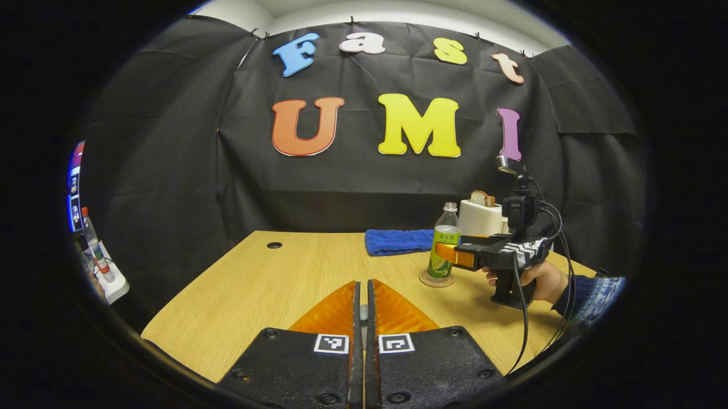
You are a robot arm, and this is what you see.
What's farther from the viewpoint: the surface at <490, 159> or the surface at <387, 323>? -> the surface at <490, 159>
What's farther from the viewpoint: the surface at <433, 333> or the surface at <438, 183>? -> the surface at <438, 183>
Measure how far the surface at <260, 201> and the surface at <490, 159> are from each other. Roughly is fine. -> 98 centimetres
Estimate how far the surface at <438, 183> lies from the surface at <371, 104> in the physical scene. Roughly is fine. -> 44 centimetres
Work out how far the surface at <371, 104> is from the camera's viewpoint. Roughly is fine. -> 68 centimetres
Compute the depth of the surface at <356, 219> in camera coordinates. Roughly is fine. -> 72 centimetres
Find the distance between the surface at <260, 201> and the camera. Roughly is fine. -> 71 centimetres
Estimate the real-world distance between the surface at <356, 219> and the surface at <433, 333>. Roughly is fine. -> 66 centimetres
